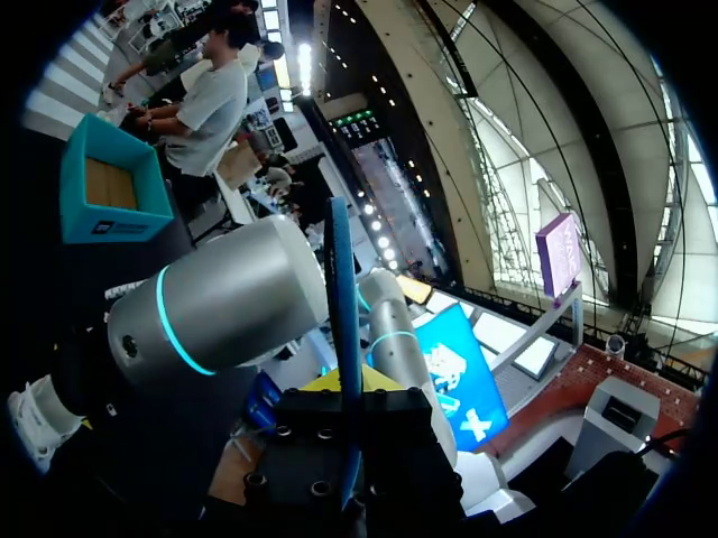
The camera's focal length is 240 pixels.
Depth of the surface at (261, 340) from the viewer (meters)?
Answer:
~0.15 m
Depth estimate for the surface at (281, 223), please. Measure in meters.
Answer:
~0.16 m
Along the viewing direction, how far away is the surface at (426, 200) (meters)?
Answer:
~6.69 m
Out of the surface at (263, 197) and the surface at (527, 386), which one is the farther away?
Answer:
The surface at (263, 197)
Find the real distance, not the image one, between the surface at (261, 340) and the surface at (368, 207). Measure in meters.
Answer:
~6.99 m
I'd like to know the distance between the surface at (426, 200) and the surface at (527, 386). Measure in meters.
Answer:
~5.93 m
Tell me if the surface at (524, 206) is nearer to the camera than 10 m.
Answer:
Yes
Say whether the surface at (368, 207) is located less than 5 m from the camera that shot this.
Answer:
No
